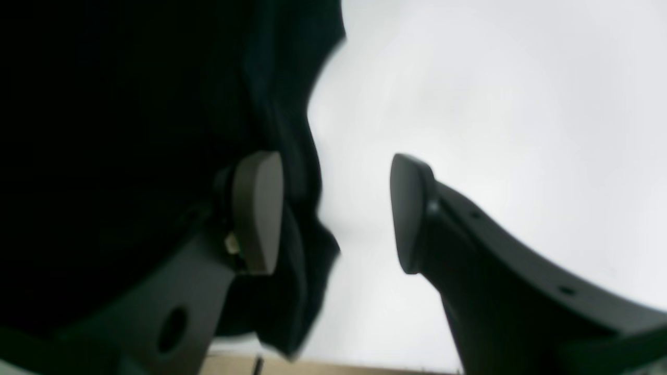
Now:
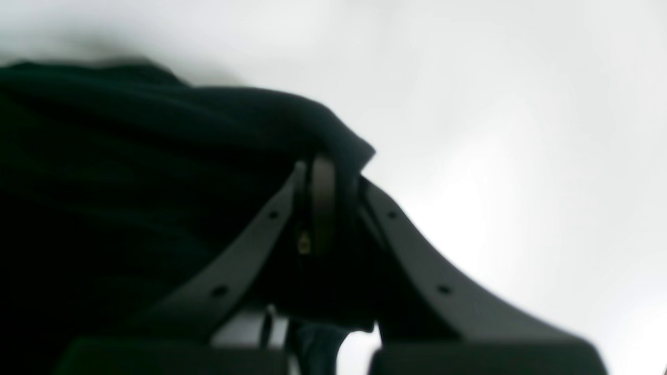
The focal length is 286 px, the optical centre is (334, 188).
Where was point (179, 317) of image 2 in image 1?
on the gripper
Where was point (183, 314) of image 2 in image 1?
on the gripper
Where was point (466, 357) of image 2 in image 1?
on the gripper
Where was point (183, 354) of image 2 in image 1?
on the gripper
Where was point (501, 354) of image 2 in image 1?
on the gripper
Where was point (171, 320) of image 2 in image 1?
on the gripper
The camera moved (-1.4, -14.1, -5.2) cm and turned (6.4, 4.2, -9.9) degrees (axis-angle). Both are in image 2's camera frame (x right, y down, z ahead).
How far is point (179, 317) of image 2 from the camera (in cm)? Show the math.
Same point in image 1: it moves with the camera, so can't triangulate
Estimated depth ≈ 5.1 cm
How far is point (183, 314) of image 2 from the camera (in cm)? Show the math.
Same point in image 1: it moves with the camera, so can't triangulate
Estimated depth ≈ 5.2 cm
